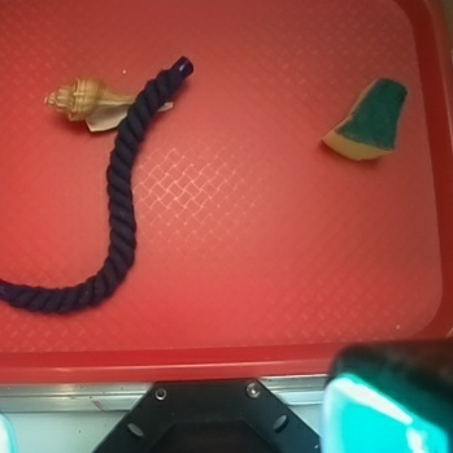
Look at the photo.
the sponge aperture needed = 4.0 centimetres
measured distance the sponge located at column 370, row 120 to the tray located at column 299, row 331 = 15.4 centimetres
